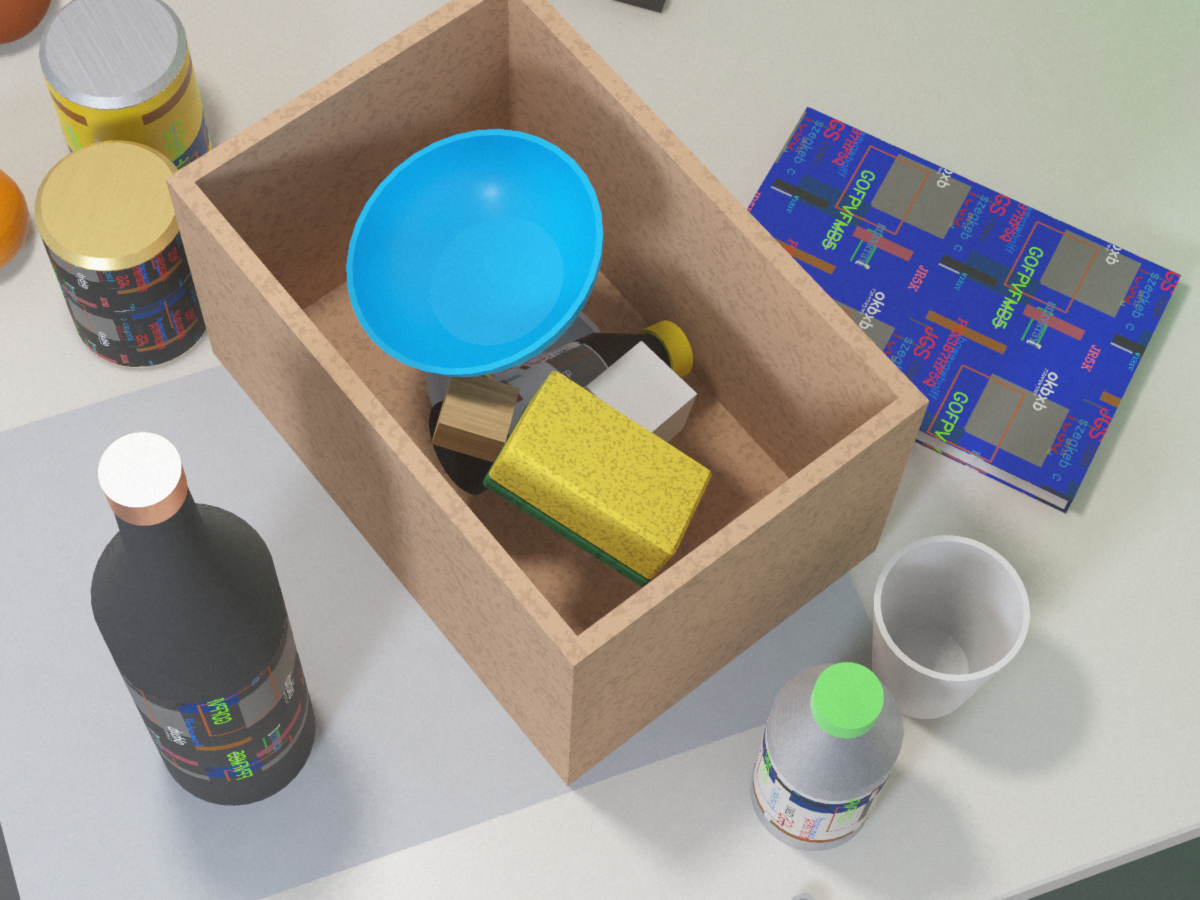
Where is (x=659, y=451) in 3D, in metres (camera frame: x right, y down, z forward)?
(0.027, 0.001, 1.017)

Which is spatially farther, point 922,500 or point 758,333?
point 922,500

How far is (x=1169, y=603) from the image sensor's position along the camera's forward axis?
113.2 cm

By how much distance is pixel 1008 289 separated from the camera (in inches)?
46.85

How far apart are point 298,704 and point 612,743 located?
155 millimetres

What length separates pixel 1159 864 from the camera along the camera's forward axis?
1.718 m

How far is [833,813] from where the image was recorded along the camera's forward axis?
39.91 inches

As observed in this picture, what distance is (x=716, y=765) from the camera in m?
1.089

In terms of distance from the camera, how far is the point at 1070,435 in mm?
1154

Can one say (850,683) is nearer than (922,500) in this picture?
Yes

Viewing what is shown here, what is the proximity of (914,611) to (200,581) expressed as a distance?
1.268 feet

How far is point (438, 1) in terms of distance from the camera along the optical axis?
4.195ft

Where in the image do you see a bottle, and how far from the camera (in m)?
(199,631), 0.891 m

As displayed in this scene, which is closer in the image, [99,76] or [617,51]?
[99,76]

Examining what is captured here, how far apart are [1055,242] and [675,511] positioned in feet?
1.062

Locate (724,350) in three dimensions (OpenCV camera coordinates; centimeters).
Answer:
(6.2, -5.0, 112.2)

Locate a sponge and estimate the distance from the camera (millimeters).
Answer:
[598,479], 991 millimeters

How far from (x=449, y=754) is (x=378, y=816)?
0.149 feet

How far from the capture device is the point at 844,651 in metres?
1.115
